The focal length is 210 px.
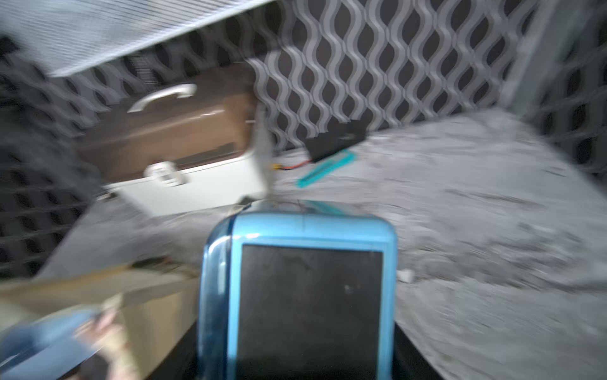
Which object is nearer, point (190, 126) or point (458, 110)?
point (190, 126)

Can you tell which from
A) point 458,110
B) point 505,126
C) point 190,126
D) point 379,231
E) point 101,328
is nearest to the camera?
point 379,231

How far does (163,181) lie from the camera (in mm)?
421

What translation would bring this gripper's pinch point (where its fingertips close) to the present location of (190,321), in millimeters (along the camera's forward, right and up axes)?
(144, -119, -90)

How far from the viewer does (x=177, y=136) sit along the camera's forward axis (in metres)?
0.375

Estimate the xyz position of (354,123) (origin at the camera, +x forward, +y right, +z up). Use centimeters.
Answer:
(57.6, 16.0, 16.0)

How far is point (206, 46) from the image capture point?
46.5 centimetres

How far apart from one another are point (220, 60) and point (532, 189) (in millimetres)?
638

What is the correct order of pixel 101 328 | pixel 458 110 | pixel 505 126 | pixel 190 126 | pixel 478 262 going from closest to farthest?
1. pixel 101 328
2. pixel 478 262
3. pixel 190 126
4. pixel 505 126
5. pixel 458 110

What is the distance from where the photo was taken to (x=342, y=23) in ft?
1.473

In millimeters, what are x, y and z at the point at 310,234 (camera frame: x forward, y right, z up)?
(60, 4, -12)

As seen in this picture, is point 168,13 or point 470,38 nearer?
point 168,13

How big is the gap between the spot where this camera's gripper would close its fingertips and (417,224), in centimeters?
33.3

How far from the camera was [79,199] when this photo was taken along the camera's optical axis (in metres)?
0.681

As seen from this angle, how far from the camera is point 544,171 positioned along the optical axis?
0.363 m

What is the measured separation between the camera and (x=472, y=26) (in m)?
0.449

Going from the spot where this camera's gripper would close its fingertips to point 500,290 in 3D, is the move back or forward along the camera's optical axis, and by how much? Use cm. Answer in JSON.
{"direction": "forward", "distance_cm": 18.1}

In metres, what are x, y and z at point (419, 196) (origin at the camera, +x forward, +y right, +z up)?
(0.394, 0.231, -0.016)

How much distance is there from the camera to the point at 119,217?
575mm

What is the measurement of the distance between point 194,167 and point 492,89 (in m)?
0.680

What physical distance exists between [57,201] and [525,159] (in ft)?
3.791

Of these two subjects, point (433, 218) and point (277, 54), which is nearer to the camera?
point (433, 218)

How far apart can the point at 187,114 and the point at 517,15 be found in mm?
643

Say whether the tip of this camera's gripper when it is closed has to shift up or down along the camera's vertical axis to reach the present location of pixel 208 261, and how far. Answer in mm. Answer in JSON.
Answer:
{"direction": "up", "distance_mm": 31}

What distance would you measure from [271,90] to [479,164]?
46.9 centimetres

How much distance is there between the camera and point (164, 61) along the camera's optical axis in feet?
1.574

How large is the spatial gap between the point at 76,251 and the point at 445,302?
0.788 m
